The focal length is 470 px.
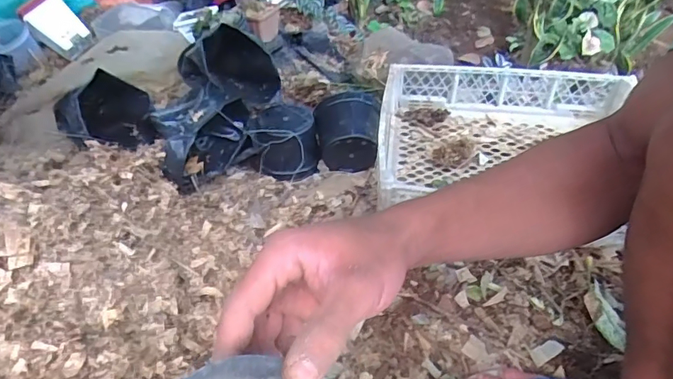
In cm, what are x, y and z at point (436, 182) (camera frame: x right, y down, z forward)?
(19.3, -1.3, 91.2)

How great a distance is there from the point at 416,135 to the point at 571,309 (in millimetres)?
468

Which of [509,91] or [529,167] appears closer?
[529,167]

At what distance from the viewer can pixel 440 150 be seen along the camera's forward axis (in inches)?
37.33

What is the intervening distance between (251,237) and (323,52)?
23.47 inches

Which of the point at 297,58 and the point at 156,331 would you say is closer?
the point at 156,331

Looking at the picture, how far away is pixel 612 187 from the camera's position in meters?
0.38

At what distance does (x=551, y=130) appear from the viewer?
102.8cm

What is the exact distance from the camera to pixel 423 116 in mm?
1049

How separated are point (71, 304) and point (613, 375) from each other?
0.66 meters

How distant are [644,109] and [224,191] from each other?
0.67 metres

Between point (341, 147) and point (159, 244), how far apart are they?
0.38m

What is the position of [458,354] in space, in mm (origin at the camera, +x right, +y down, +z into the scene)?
(165, 222, 638)

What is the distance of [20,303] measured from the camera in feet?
1.85

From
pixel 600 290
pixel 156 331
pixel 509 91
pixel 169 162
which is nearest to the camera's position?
pixel 156 331

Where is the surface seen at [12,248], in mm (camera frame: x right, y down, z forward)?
(-404, 74, 591)

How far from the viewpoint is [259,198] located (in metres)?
0.87

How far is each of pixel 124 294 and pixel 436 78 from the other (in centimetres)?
74.2

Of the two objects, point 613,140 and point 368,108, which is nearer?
point 613,140

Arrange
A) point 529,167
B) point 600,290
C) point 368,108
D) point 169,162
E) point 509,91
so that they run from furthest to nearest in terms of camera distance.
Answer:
1. point 509,91
2. point 368,108
3. point 169,162
4. point 600,290
5. point 529,167

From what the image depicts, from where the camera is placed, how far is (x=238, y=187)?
2.911ft

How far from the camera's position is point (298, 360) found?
0.24 metres

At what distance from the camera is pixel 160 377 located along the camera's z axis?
0.54 metres
